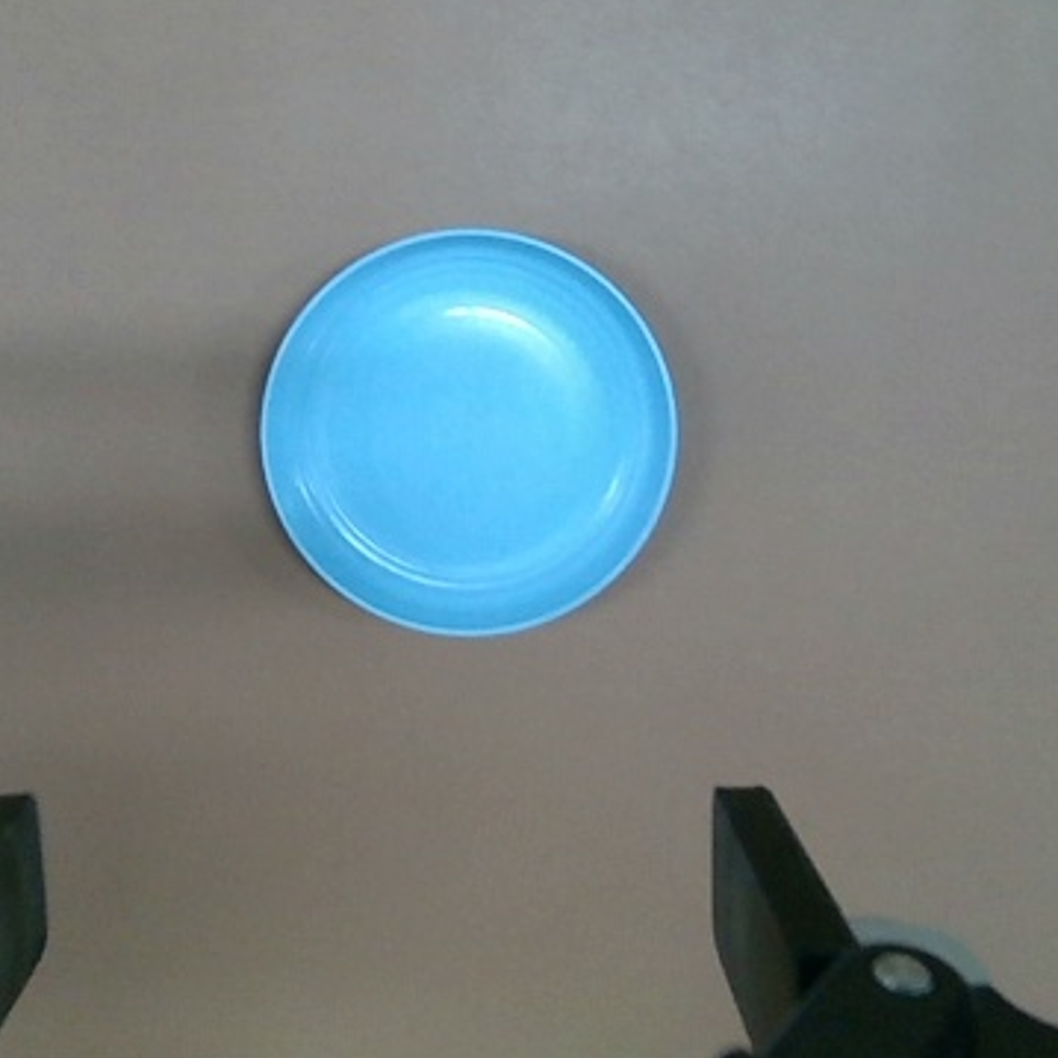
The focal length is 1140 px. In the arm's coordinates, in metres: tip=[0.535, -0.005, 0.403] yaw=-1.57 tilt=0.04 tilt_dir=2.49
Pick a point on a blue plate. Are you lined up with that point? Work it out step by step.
Blue plate: pixel (470, 431)
Spot straight below the gripper: (445, 389)
Error right in the picture ≈ 0.012 m
Error up in the picture ≈ -0.021 m
Picture right, in the arm's axes = (cos(yaw), sin(yaw)) = (cos(-1.57), sin(-1.57)) = (0.001, -1.000)
Picture up, in the arm's axes = (-sin(yaw), cos(yaw)) = (1.000, 0.001)
Move = error right * picture right + error up * picture up = 0.012 * (0.001, -1.000) + (-0.021) * (1.000, 0.001) = (-0.021, -0.012) m
Target = tip + move = (0.535, -0.005) + (-0.021, -0.012) = (0.514, -0.017) m
Length of the move = sqrt((-0.021)^2 + (-0.012)^2) = 0.024 m
Lined up (within 0.02 m)? 0.024 >= 0.02, so no
